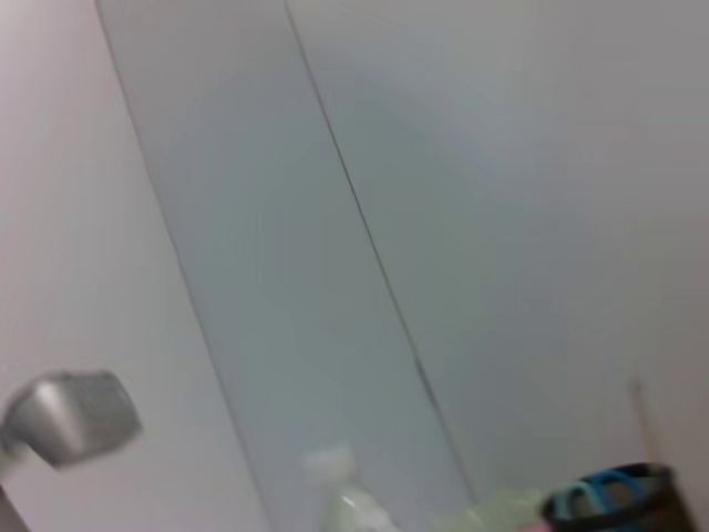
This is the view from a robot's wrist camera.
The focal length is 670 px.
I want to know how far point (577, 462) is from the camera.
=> 59.8 cm
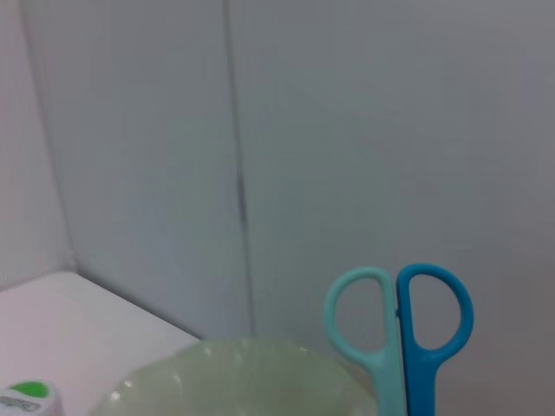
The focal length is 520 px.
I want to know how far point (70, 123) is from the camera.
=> 68.1 cm
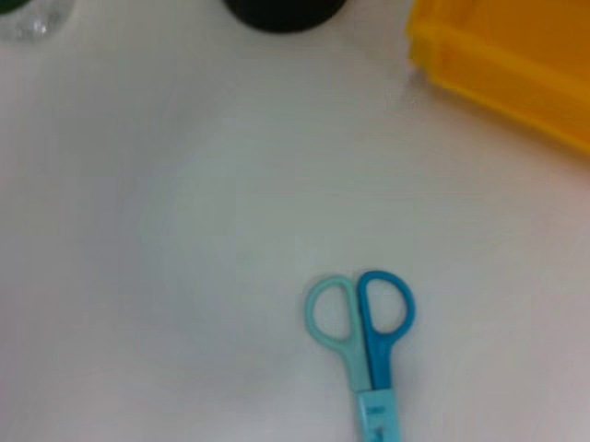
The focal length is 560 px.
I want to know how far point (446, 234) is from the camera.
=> 27.9 cm
